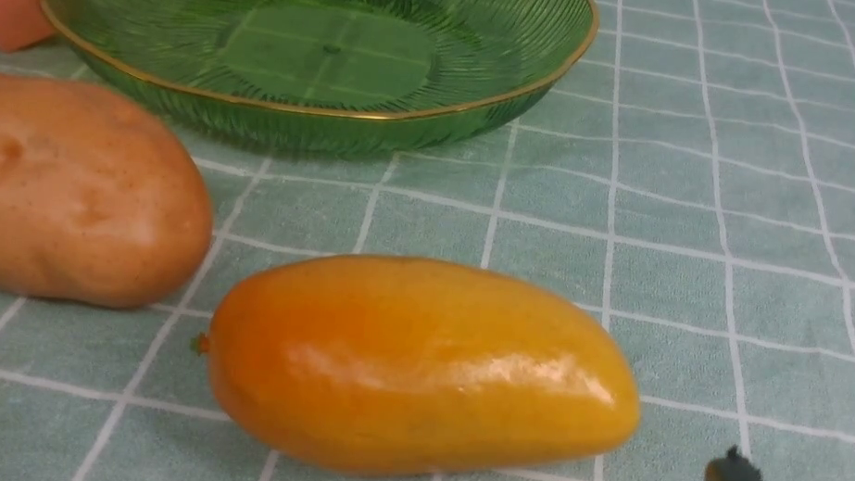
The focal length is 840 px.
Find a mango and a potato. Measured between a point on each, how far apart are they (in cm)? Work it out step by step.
Mango: at (417, 362), depth: about 20.9 cm
Potato: at (51, 186), depth: about 23.9 cm
Offset in the image plane: about 11.7 cm
Depth offset = 23.9 - 20.9 = 3.0 cm
Distance = sqrt(offset in the image plane^2 + depth offset^2) = sqrt(11.7^2 + 3.0^2) = 12.1 cm
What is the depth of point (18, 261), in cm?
24.6
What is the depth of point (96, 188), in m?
0.242
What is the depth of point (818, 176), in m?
0.395
